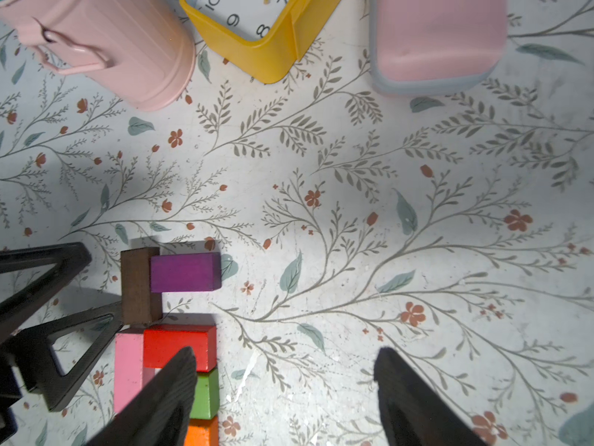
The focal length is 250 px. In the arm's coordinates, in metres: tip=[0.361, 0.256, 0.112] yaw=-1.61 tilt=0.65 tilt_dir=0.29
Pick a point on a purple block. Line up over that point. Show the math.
Purple block: at (179, 271)
Where the gripper would land: (321, 310)
Offset right in the picture ≈ -0.115 m
Offset up in the picture ≈ 0.026 m
Picture right, in the arm's axes = (cos(yaw), sin(yaw)) = (cos(-1.61), sin(-1.61)) = (-0.039, -0.999)
Picture up, in the arm's axes = (-sin(yaw), cos(yaw)) = (0.999, -0.039)
Move = offset right × picture right + offset up × picture up = -0.115 × (-0.039, -0.999) + 0.026 × (0.999, -0.039) = (0.030, 0.114) m
Goal = tip + move = (0.361, 0.256) + (0.030, 0.114) = (0.391, 0.370) m
Distance to move = √(0.030² + 0.114²) = 0.118 m
Lined up already (within 0.02 m)? 0.118 ≥ 0.02, so no
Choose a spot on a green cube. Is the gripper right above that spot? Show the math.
Green cube: at (207, 401)
Where the gripper would land: (321, 310)
Offset right in the picture ≈ -0.086 m
Offset up in the picture ≈ -0.064 m
Picture right, in the arm's axes = (cos(yaw), sin(yaw)) = (cos(-1.61), sin(-1.61)) = (-0.039, -0.999)
Picture up, in the arm's axes = (-sin(yaw), cos(yaw)) = (0.999, -0.039)
Move = offset right × picture right + offset up × picture up = -0.086 × (-0.039, -0.999) + (-0.064) × (0.999, -0.039) = (-0.061, 0.088) m
Goal = tip + move = (0.361, 0.256) + (-0.061, 0.088) = (0.300, 0.344) m
Distance to move = √((-0.061)² + 0.088²) = 0.107 m
Lined up (within 0.02 m)? 0.107 ≥ 0.02, so no
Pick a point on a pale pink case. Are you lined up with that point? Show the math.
Pale pink case: at (437, 42)
Where the gripper would land: (321, 310)
Offset right in the picture ≈ 0.078 m
Offset up in the picture ≈ 0.159 m
Picture right, in the arm's axes = (cos(yaw), sin(yaw)) = (cos(-1.61), sin(-1.61)) = (-0.039, -0.999)
Picture up, in the arm's axes = (-sin(yaw), cos(yaw)) = (0.999, -0.039)
Move = offset right × picture right + offset up × picture up = 0.078 × (-0.039, -0.999) + 0.159 × (0.999, -0.039) = (0.156, -0.084) m
Goal = tip + move = (0.361, 0.256) + (0.156, -0.084) = (0.517, 0.172) m
Distance to move = √(0.156² + (-0.084)²) = 0.177 m
Lined up (within 0.02 m)? 0.177 ≥ 0.02, so no
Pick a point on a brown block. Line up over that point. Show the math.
Brown block: at (140, 301)
Where the gripper would land: (321, 310)
Offset right in the picture ≈ -0.153 m
Offset up in the picture ≈ 0.002 m
Picture right, in the arm's axes = (cos(yaw), sin(yaw)) = (cos(-1.61), sin(-1.61)) = (-0.039, -0.999)
Picture up, in the arm's axes = (-sin(yaw), cos(yaw)) = (0.999, -0.039)
Move = offset right × picture right + offset up × picture up = -0.153 × (-0.039, -0.999) + 0.002 × (0.999, -0.039) = (0.008, 0.153) m
Goal = tip + move = (0.361, 0.256) + (0.008, 0.153) = (0.369, 0.409) m
Distance to move = √(0.008² + 0.153²) = 0.153 m
Lined up already (within 0.02 m)? 0.153 ≥ 0.02, so no
